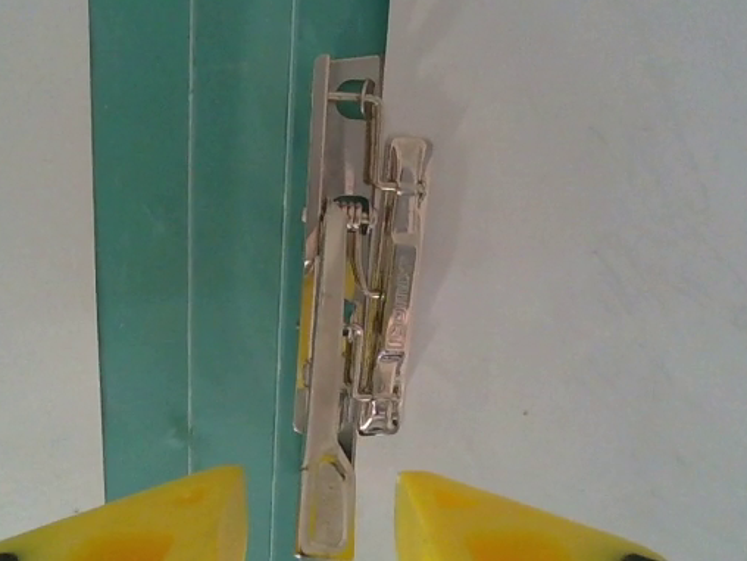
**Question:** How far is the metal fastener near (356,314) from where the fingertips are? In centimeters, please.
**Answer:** 4.6 centimeters

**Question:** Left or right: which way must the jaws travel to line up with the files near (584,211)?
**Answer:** right

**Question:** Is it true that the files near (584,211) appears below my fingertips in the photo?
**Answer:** nope

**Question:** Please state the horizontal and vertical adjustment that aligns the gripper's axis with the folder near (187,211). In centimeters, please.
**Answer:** 2.8 centimeters to the left, 3.4 centimeters up

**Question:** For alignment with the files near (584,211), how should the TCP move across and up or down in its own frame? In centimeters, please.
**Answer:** 6.3 centimeters to the right, 2.7 centimeters up

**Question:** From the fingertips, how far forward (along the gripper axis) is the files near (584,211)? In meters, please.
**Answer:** 0.064 meters

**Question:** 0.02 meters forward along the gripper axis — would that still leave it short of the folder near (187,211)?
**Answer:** yep

